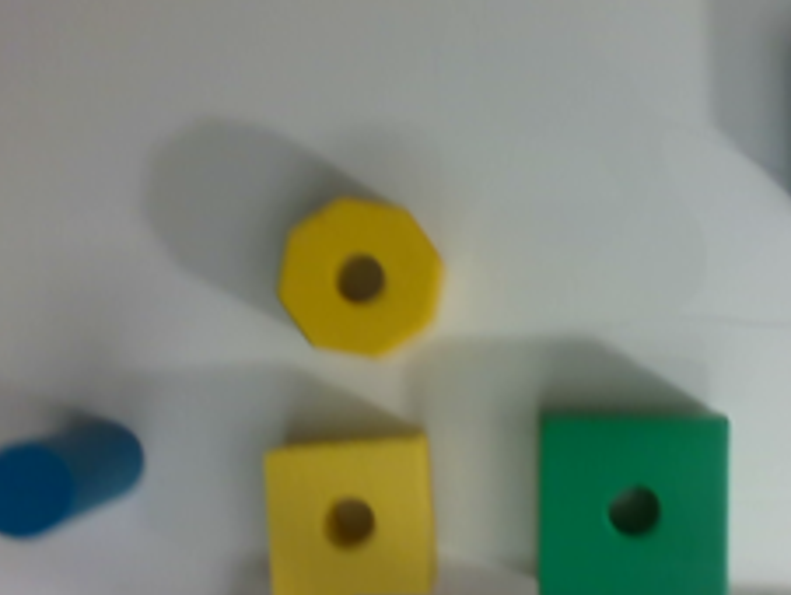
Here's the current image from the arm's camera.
1. The green block at 649,477 gets reached by a sideways scan starting at the image centre if the scan goes which way, right or left?
Right.
2. Viewed from the camera, which direction does the yellow octagon move if it trades places with the green block at 649,477: left or right?
Right.
3. If pixels are streamed from the bottom row upward, does the green block at 649,477 arrive after the yellow octagon?
No.
